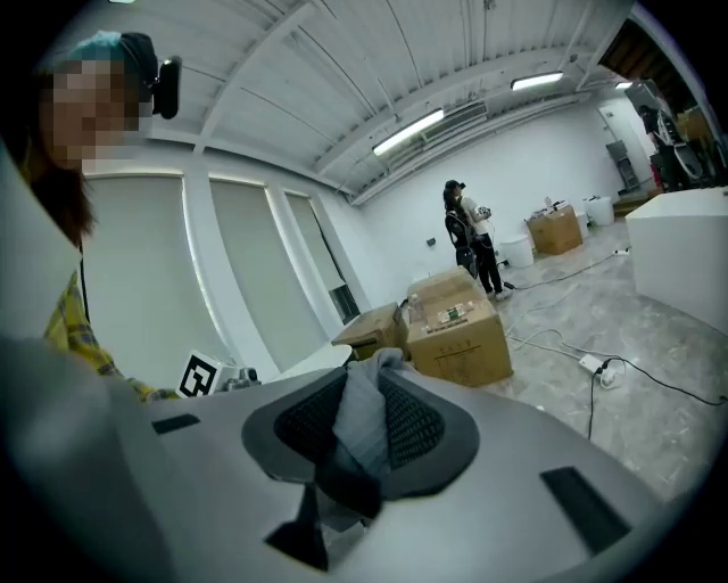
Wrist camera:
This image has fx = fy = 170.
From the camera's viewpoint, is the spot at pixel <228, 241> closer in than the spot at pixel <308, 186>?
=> yes
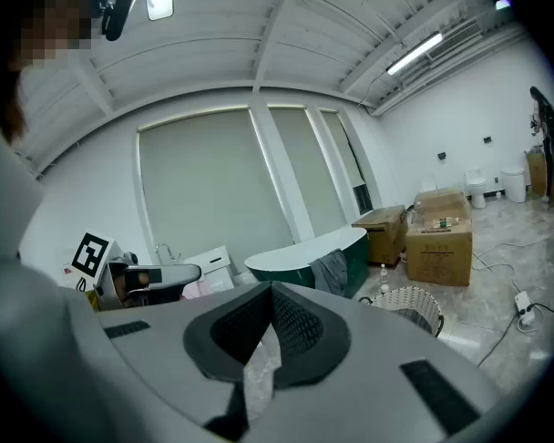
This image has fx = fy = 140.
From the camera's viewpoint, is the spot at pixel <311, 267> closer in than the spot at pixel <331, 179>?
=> yes
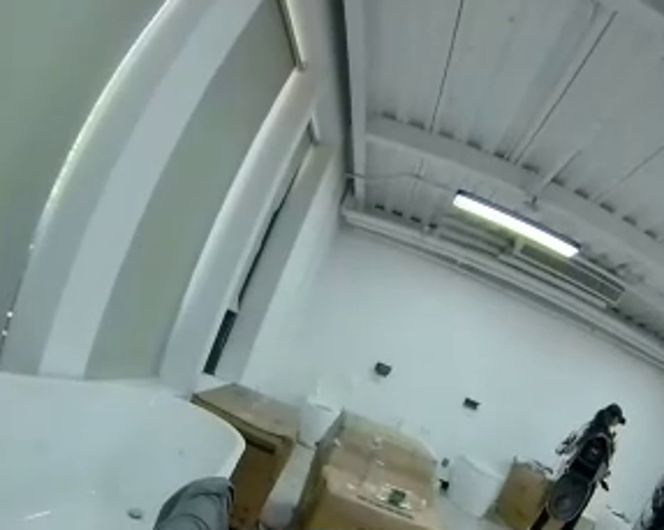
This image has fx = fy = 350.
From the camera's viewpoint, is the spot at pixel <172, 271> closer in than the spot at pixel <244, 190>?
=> yes
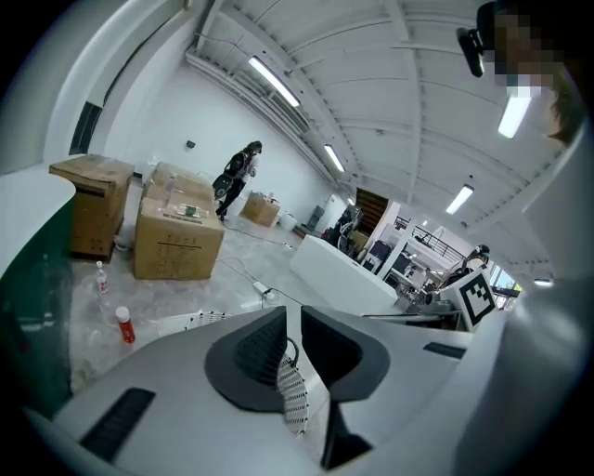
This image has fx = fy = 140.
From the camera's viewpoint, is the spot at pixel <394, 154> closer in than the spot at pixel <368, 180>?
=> yes
